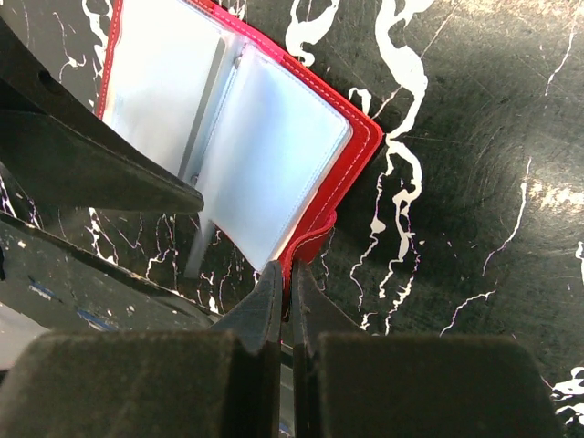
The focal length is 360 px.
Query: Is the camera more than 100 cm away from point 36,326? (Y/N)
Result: N
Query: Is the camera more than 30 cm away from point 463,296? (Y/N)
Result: N
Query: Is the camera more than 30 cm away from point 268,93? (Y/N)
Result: N
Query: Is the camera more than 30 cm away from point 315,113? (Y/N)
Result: N
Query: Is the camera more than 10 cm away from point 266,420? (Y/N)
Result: N
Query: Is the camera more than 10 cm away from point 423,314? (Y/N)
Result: Y
